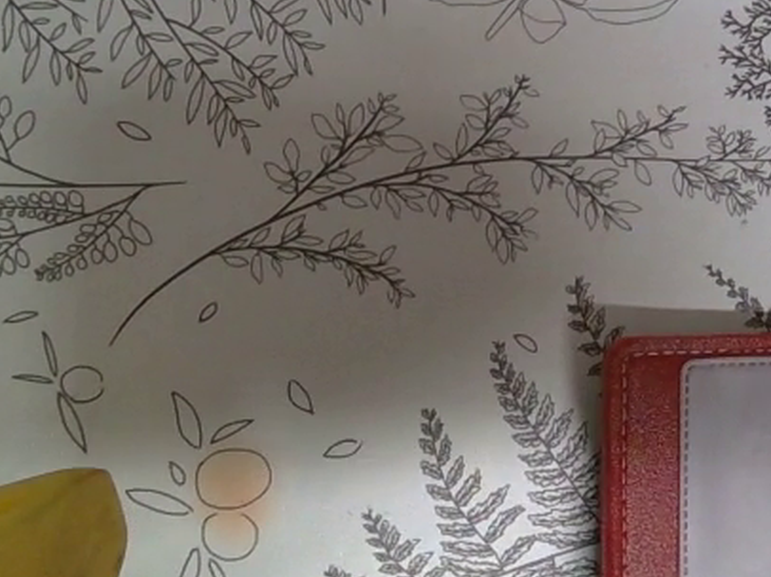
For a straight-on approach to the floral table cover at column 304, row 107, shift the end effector 33 millimetres left and 33 millimetres up.
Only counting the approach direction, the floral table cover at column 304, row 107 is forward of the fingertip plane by 60 millimetres.
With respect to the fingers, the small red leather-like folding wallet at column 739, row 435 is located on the right.
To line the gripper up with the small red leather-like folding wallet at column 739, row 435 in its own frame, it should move 52 millimetres right and 32 millimetres down.
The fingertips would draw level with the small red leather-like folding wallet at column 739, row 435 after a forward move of 47 millimetres.
